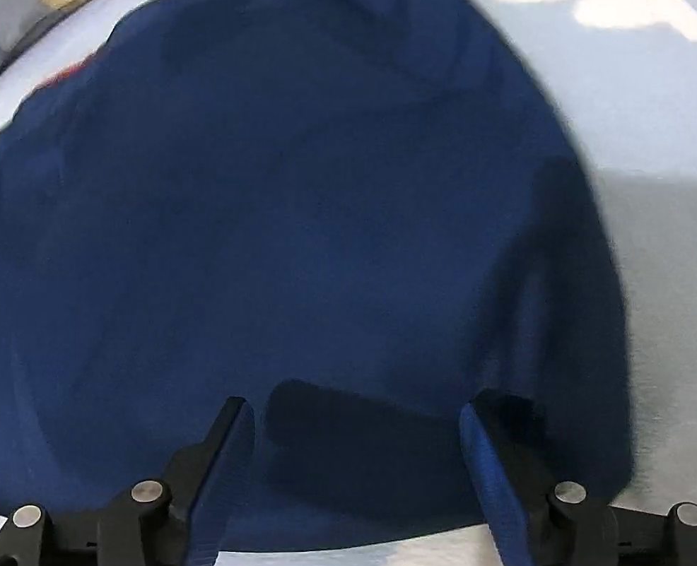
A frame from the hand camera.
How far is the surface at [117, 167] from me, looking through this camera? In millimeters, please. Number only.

173

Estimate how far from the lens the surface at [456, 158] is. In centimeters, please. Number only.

13.5

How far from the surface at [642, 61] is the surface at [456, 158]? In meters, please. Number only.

0.131

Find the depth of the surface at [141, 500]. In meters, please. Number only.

0.066

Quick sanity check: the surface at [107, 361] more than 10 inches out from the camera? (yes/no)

no

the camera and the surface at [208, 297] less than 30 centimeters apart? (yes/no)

yes

